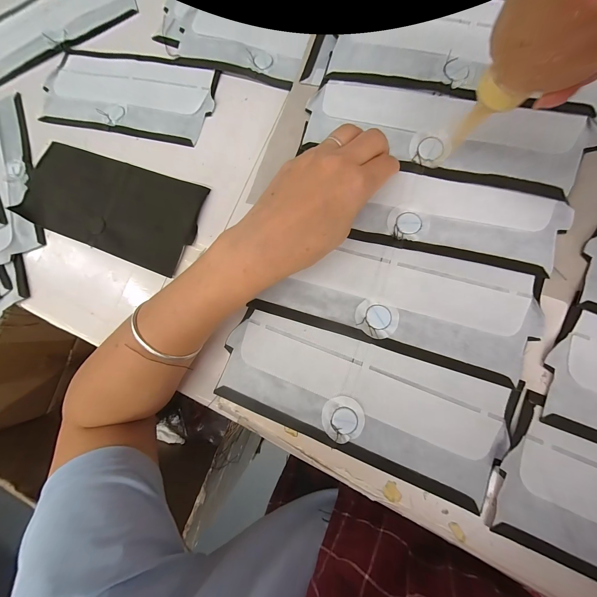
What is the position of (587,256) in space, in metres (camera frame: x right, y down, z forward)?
(0.235, -0.034, 0.215)

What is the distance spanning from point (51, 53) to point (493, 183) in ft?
1.84

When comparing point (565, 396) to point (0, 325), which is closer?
point (565, 396)

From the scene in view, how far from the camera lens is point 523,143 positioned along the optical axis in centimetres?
22.8

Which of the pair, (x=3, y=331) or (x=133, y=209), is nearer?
(x=133, y=209)

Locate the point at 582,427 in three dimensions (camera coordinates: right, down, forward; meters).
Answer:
(0.213, 0.097, 0.198)

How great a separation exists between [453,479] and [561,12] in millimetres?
288

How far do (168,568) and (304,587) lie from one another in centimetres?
9.9

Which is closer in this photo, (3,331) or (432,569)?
(432,569)

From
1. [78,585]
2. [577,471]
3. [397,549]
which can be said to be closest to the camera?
[78,585]

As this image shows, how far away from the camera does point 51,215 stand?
322 mm

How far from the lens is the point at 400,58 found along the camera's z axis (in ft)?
0.81

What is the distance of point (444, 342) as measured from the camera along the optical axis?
22.3 centimetres

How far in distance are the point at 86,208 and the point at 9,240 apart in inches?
4.20

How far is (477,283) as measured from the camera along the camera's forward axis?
22.3 centimetres

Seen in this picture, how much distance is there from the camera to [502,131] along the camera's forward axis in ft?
0.77

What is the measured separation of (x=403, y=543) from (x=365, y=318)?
19.5cm

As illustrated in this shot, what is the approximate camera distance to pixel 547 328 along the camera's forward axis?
0.21m

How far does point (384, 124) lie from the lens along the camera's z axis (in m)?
0.25

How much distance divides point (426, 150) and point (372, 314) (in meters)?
0.16

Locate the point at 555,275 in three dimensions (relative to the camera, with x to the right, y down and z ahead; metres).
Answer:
(0.208, -0.019, 0.213)

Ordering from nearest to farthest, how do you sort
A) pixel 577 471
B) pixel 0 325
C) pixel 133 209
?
pixel 577 471 → pixel 133 209 → pixel 0 325

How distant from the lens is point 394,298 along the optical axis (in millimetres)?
233
